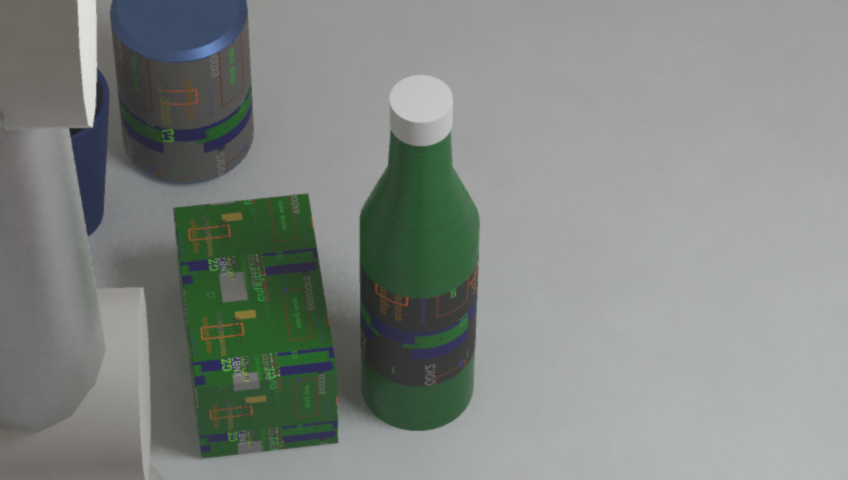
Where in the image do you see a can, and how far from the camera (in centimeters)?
(183,86), 166.8 centimeters

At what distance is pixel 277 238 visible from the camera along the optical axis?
1631 mm

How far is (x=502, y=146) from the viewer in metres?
1.757

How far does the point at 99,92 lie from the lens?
5.457ft

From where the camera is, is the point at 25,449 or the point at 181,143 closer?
the point at 25,449

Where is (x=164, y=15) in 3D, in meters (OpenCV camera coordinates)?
(-0.139, -0.120, 1.668)

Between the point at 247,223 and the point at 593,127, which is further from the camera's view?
the point at 593,127

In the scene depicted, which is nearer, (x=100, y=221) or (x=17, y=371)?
(x=17, y=371)

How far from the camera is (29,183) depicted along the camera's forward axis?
47.99 inches

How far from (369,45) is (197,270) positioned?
242 millimetres

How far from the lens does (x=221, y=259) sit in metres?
1.622

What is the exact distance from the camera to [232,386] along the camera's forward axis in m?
1.575

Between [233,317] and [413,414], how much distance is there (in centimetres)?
10.8

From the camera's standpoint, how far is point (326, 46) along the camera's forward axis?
70.97 inches

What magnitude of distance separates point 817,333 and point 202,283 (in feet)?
1.097

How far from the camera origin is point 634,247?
1.712 metres

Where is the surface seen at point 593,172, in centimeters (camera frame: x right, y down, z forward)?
(9.5, -3.8, 174.5)

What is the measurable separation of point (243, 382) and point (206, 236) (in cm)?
9.6

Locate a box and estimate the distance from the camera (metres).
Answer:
[256,326], 1.595 metres
